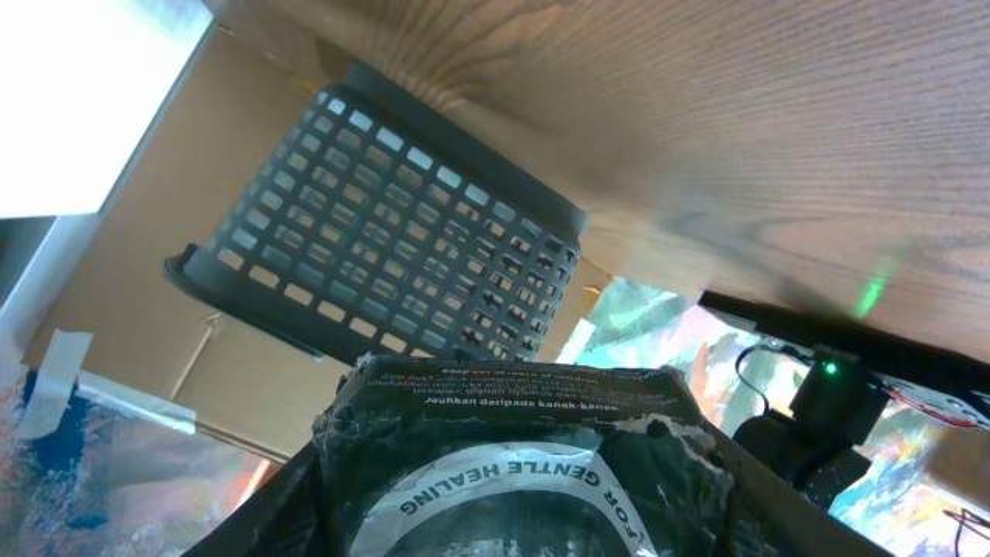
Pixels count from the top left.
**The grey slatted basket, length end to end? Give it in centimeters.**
34.9

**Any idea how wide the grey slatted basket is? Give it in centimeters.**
23.7

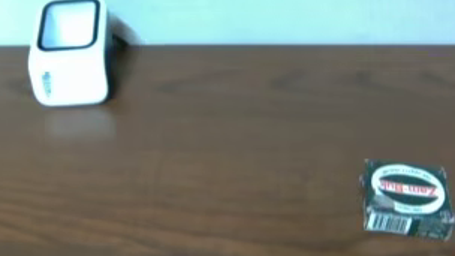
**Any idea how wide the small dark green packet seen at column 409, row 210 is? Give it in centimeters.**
6.4

